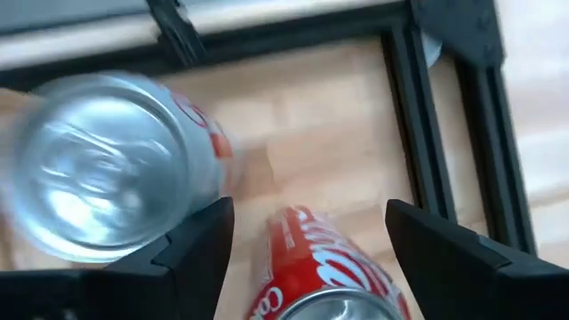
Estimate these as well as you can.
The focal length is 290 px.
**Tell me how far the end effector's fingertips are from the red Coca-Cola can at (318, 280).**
It's 2.6 cm.

